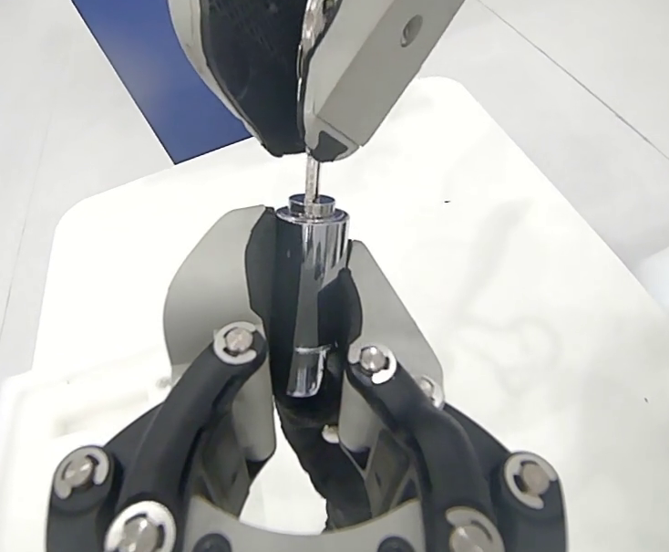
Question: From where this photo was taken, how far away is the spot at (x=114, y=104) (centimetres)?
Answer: about 189.5 cm

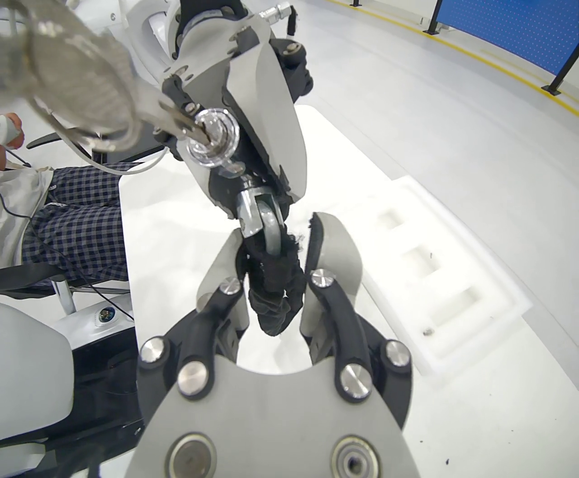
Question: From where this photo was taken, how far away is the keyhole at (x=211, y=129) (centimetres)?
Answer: about 7.1 cm

